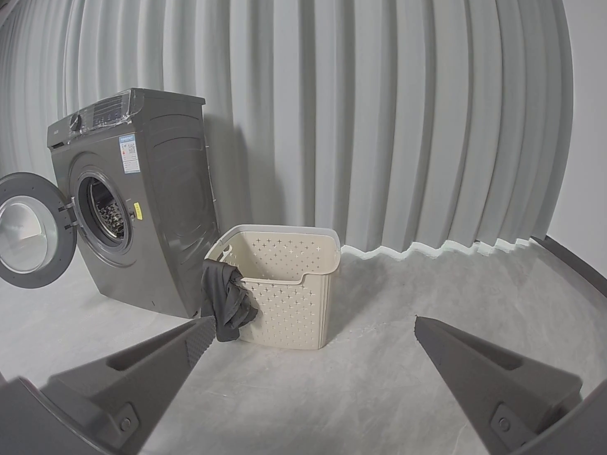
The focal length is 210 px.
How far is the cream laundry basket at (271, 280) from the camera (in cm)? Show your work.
Real size ≈ 42.2 cm
Endpoints: (268, 345), (275, 225)
Apparent size = sqrt((275 - 268)^2 + (345 - 225)^2) = 120 px
Distance from the camera = focal length * real size / apparent size = 210 * 42.2 / 120 = 73.8 cm
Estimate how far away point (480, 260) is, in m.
1.08
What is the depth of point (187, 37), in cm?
82.1
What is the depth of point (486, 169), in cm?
96.8
